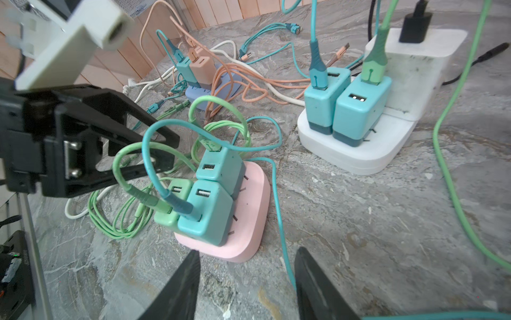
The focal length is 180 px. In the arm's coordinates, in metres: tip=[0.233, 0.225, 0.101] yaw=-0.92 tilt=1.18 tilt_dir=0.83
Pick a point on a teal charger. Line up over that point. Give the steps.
Teal charger: at (320, 99)
Spot straight below the gripper: (280, 278)
Gap right in the image ≈ 0.069 m
Gap up in the image ≈ 0.112 m
Image right, in the arm's axes = (cos(yaw), sin(yaw)) = (cos(-0.92), sin(-0.92)) = (0.606, -0.796)
Image up, in the arm's axes = (-sin(yaw), cos(yaw)) = (0.796, 0.606)
Move = gap right · image right + gap up · image up = 0.069 · (0.606, -0.796) + 0.112 · (0.796, 0.606) = (0.131, 0.013) m
Goal = tip + move = (0.233, 0.225) + (0.131, 0.013) = (0.364, 0.238) m
Length of the move = √(0.131² + 0.013²) = 0.132 m
Lined up before moving (within 0.02 m)? 0.132 ≥ 0.02, so no
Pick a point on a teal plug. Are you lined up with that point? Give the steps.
Teal plug: at (210, 199)
Spot straight below the gripper: (280, 278)
Gap right in the image ≈ -0.031 m
Gap up in the image ≈ 0.043 m
Image right, in the arm's axes = (cos(yaw), sin(yaw)) = (cos(-0.92), sin(-0.92)) = (0.606, -0.796)
Image up, in the arm's axes = (-sin(yaw), cos(yaw)) = (0.796, 0.606)
Move = gap right · image right + gap up · image up = -0.031 · (0.606, -0.796) + 0.043 · (0.796, 0.606) = (0.015, 0.051) m
Goal = tip + move = (0.233, 0.225) + (0.015, 0.051) = (0.248, 0.276) m
Length of the move = √(0.015² + 0.051²) = 0.053 m
Lined up (within 0.02 m)? 0.053 ≥ 0.02, so no
